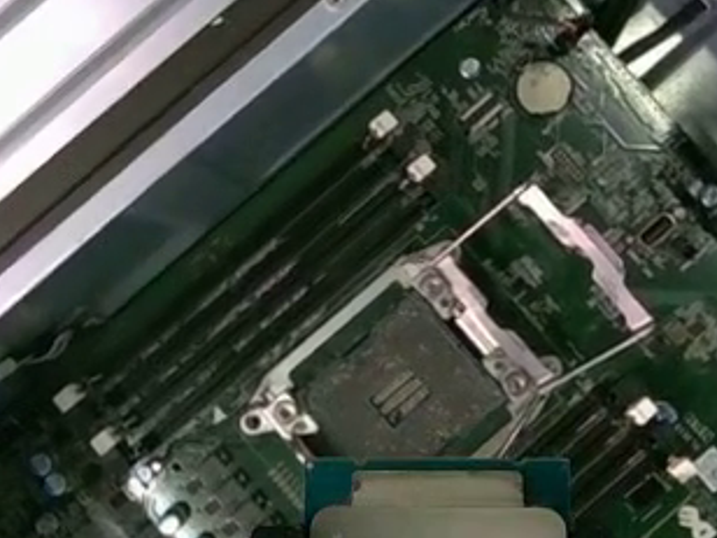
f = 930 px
the spot at 343,224 further than 200 millimeters from cam
Answer:
Yes.
Need depth of the spot at 601,105 from the camera. [millimetres]
Answer:
~338 millimeters.
If I drew a straight line from the spot at 450,425 to the spot at 601,105, how long would it be? [millimetres]
Answer:
~130 millimeters.
At what distance from the camera does the spot at 557,480 appear? [millimetres]
Answer:
~165 millimeters.
